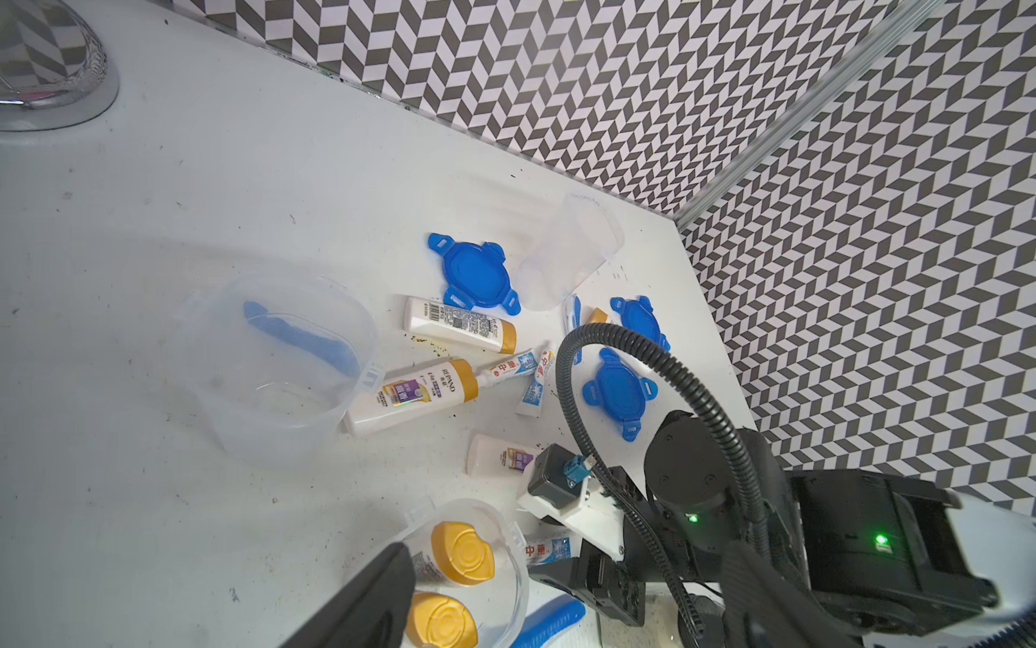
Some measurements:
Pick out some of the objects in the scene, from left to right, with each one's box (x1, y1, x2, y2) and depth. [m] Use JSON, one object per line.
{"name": "white bottle", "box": [343, 349, 537, 435], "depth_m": 0.345}
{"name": "white bottle", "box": [404, 298, 516, 354], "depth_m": 0.372}
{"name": "blue plastic lid", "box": [428, 233, 521, 315], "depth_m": 0.451}
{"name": "toothpaste tube", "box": [476, 349, 537, 387], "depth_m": 0.439}
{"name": "toothpaste tube", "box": [516, 343, 555, 417], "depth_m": 0.411}
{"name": "toothpaste tube", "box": [564, 293, 582, 365], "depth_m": 0.529}
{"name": "blue plastic lid", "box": [583, 347, 658, 442], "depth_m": 0.518}
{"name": "blue plastic lid", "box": [610, 296, 670, 351], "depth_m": 0.619}

